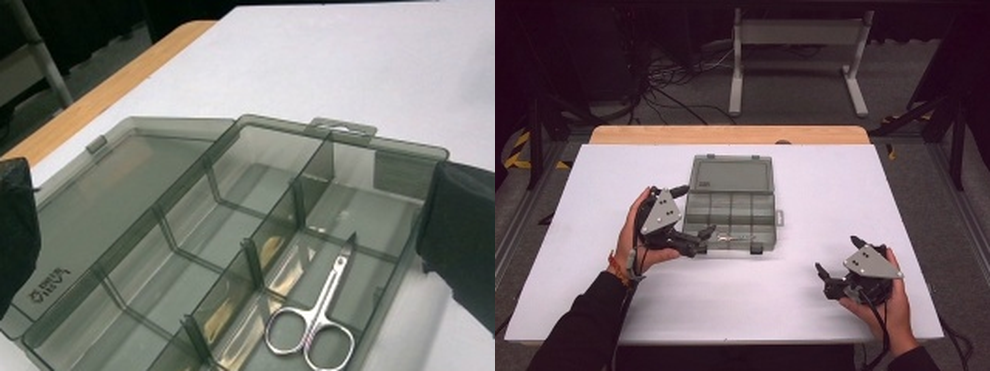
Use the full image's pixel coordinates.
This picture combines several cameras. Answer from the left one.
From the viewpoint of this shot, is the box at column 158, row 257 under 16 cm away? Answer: no
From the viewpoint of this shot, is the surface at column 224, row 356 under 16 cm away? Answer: no
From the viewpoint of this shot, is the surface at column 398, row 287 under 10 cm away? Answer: no
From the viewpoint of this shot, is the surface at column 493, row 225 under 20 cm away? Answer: yes
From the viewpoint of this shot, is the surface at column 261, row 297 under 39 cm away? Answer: yes
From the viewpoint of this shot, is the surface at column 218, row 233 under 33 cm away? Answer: yes
